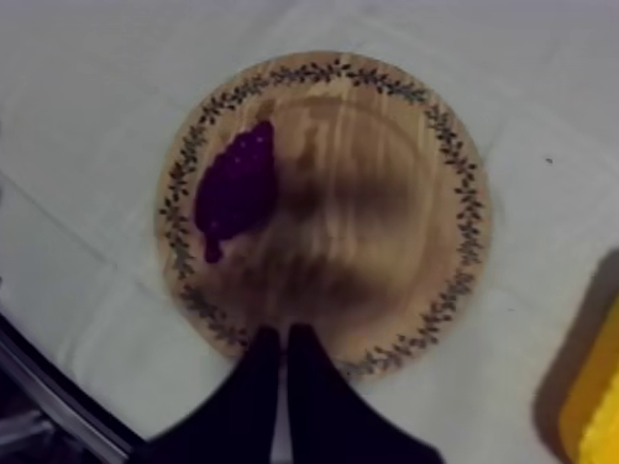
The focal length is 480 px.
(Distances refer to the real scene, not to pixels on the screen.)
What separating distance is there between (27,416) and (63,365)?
0.08 meters

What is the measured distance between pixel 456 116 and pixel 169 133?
28.1 centimetres

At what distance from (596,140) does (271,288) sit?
35.8 cm

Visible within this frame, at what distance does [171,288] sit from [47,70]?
0.32m

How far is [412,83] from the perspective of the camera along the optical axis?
43.6 cm

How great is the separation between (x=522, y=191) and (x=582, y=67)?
167 millimetres

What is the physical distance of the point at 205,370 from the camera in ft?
1.40

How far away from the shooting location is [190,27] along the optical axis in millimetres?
481

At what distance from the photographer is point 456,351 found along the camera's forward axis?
1.337 feet

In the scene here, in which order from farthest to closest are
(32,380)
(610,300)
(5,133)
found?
1. (5,133)
2. (32,380)
3. (610,300)

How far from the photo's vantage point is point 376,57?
452 millimetres

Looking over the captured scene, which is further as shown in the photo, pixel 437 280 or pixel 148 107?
pixel 148 107

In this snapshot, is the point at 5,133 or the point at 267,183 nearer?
the point at 267,183

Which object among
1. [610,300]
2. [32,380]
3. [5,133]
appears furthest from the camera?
[5,133]

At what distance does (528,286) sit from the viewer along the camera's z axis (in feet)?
1.34

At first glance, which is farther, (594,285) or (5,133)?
(5,133)

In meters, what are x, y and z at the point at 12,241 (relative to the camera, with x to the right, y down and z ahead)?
(-0.337, 0.010, 0.472)

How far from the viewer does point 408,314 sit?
40.9cm

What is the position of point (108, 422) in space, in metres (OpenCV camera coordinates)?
(-0.202, 0.192, 0.426)

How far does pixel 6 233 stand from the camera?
475 millimetres

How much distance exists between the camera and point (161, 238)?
0.44 m

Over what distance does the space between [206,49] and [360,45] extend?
0.525 feet

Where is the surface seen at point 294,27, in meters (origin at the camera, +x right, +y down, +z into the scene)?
(-0.015, -0.211, 0.465)
